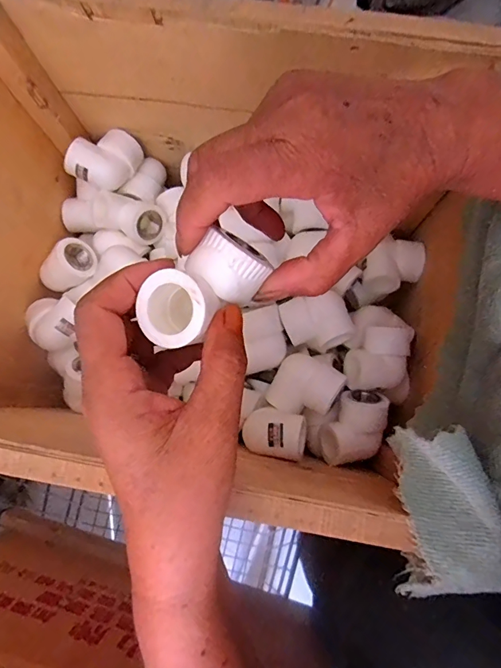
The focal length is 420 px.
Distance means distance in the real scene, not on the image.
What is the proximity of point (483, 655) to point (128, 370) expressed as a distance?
0.365 meters

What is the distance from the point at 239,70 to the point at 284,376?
0.252 meters

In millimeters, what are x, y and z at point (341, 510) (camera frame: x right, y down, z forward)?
(48, 92, 216)

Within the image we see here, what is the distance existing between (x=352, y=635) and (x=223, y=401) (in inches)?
11.51

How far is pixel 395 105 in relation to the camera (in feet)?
0.608

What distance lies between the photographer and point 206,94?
346 millimetres

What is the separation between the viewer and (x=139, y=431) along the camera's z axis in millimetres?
163

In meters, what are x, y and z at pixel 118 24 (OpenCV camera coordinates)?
(-0.090, -0.210, 0.282)

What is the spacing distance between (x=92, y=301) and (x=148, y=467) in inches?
2.89

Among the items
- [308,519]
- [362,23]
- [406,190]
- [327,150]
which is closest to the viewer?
[327,150]

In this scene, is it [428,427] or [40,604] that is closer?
[428,427]

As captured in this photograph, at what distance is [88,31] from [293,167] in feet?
0.760

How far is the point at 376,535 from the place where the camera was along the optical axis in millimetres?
214

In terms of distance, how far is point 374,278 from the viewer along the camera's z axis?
0.408m

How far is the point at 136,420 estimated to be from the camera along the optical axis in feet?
0.535

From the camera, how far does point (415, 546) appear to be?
20.8 cm

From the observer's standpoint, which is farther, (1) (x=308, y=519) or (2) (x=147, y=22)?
(2) (x=147, y=22)

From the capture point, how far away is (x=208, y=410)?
170 millimetres

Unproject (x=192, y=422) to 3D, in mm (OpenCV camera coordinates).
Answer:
(-23, 36, 167)

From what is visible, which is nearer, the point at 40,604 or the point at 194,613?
the point at 194,613

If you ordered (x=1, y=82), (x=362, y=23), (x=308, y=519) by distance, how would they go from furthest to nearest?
(x=1, y=82)
(x=362, y=23)
(x=308, y=519)

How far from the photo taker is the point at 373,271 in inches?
15.96

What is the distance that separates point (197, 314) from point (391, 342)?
23.4 cm
